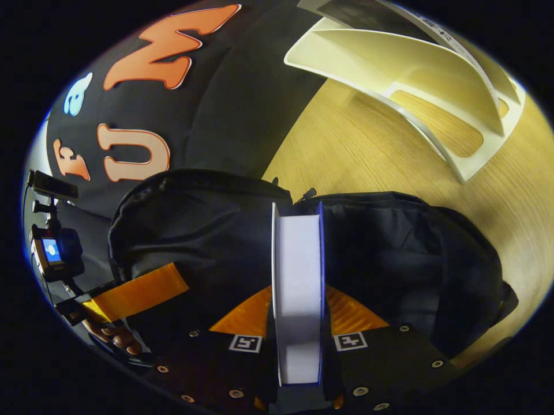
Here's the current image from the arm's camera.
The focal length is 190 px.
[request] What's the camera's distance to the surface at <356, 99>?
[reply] 298 mm
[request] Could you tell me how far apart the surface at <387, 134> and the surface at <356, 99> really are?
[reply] 143 mm
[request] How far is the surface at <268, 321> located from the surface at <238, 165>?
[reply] 647 mm
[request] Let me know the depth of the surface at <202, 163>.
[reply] 617 mm
